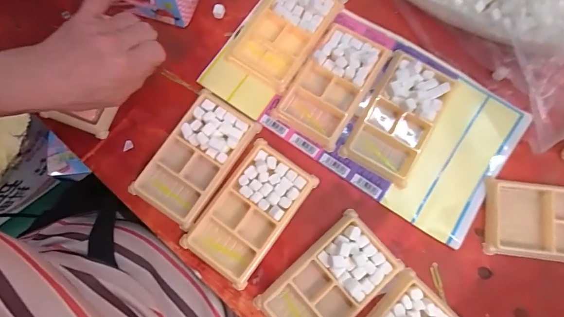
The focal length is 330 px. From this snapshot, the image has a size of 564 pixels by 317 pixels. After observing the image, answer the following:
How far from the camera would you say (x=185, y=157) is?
369 mm

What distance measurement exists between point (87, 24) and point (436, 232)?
39.2 centimetres

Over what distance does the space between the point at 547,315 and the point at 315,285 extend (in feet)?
0.776

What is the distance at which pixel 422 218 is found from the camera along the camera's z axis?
1.169 feet

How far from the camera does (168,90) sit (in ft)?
1.276

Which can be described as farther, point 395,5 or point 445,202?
point 395,5

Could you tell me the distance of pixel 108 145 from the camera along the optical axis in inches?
14.75

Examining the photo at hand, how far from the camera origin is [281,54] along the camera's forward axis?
0.396 m

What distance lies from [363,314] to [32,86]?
371 millimetres

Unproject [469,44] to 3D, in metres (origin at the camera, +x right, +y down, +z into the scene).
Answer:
(0.222, -0.135, 0.396)

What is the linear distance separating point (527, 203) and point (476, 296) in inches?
4.45

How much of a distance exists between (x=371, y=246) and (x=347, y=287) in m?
0.047

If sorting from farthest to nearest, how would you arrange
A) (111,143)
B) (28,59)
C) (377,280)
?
(111,143), (377,280), (28,59)

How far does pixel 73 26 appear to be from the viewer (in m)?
0.295

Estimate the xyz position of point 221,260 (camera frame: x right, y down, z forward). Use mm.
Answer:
(-62, 105, 346)

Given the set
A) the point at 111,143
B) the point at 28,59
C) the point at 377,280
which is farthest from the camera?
the point at 111,143

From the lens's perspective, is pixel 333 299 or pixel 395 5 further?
pixel 395 5

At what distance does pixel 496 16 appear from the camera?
343 millimetres

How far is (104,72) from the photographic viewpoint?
0.292 meters

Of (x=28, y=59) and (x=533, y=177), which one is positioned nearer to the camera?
(x=28, y=59)

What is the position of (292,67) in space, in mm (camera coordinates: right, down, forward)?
(13, -106, 391)

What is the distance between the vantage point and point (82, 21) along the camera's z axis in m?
0.298

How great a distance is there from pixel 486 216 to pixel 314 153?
0.194 meters
